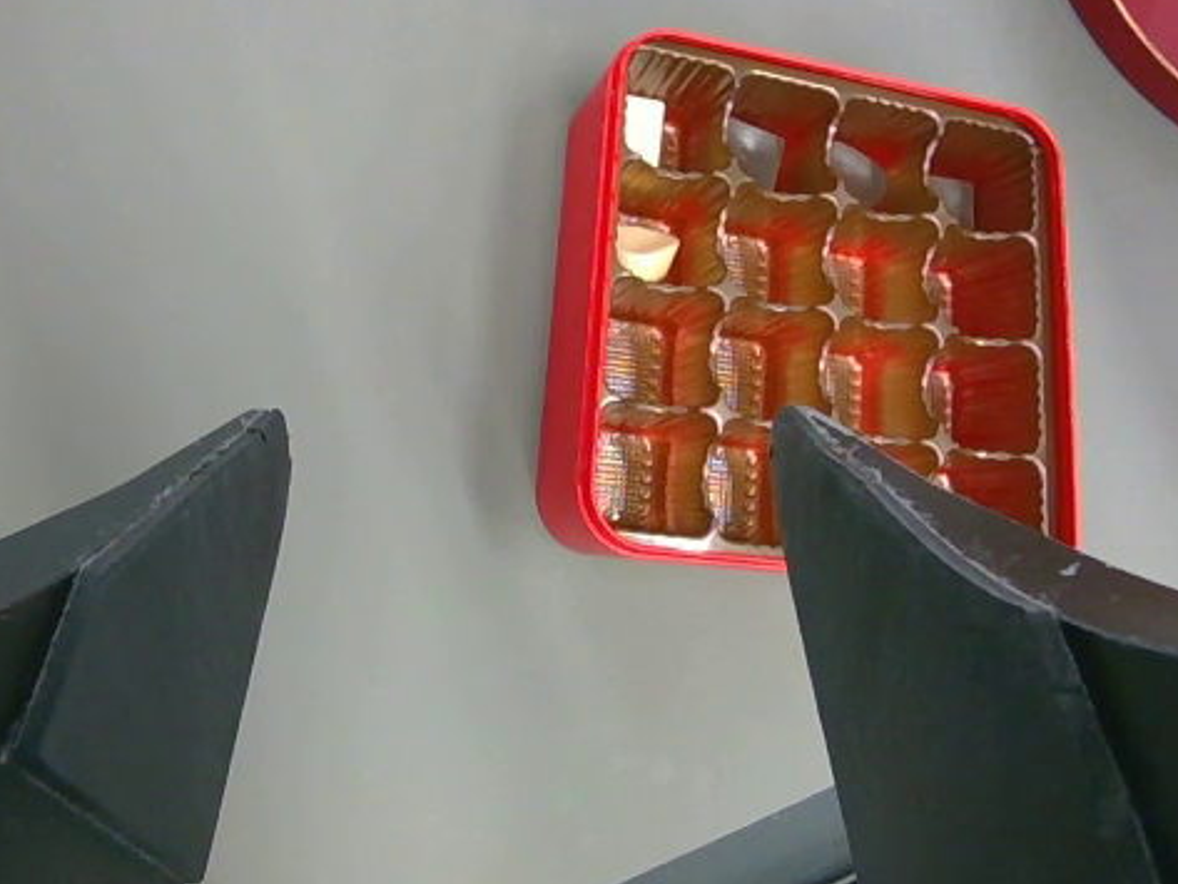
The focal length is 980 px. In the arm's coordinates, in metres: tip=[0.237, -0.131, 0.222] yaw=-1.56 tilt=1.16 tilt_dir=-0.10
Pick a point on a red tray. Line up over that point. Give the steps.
Red tray: pixel (870, 280)
Spot straight below the gripper: (391, 519)
Gap right in the picture ≈ 0.191 m
Gap up in the picture ≈ 0.099 m
Picture right, in the arm's axes = (cos(yaw), sin(yaw)) = (cos(-1.56), sin(-1.56)) = (0.011, -1.000)
Picture up, in the arm's axes = (-sin(yaw), cos(yaw)) = (1.000, 0.011)
Move = gap right * picture right + gap up * picture up = 0.191 * (0.011, -1.000) + 0.099 * (1.000, 0.011) = (0.101, -0.190) m
New position = tip + move = (0.237, -0.131) + (0.101, -0.190) = (0.338, -0.321) m
Distance to move = sqrt(0.101^2 + (-0.190)^2) = 0.215 m
Lined up to begin with (within 0.02 m)? 0.215 >= 0.02, so no
